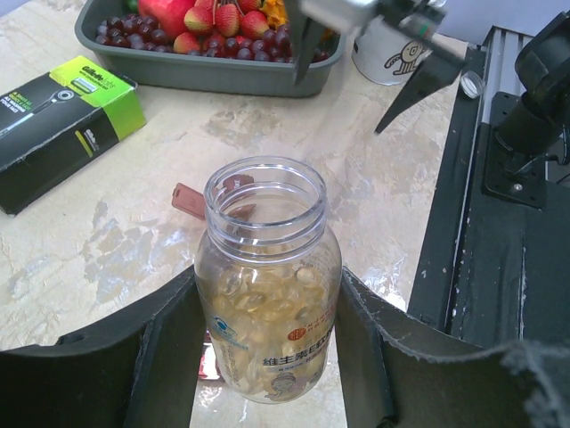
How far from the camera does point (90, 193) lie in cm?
37.7

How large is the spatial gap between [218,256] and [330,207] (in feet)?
0.965

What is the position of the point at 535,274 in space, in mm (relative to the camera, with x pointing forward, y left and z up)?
(352, -251, -59)

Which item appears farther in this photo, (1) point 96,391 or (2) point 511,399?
(1) point 96,391

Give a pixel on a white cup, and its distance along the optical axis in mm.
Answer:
(392, 55), 474 mm

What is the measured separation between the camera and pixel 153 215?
0.368 meters

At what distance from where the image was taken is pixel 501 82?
53.0 cm

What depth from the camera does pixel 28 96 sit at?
1.236 feet

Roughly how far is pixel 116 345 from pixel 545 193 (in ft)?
1.572

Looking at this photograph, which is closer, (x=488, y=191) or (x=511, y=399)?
(x=511, y=399)

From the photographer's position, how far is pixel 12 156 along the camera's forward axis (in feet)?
1.089

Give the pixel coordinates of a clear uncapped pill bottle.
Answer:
(267, 285)

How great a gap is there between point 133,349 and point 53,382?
0.025 metres

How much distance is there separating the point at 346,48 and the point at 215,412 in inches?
20.93

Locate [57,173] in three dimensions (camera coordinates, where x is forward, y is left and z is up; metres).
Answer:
(0.370, 0.251, 0.047)

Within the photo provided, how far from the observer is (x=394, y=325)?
0.084 m

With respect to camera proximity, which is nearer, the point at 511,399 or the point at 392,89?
the point at 511,399

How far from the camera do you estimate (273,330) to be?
0.353 feet

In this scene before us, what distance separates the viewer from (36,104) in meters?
0.371
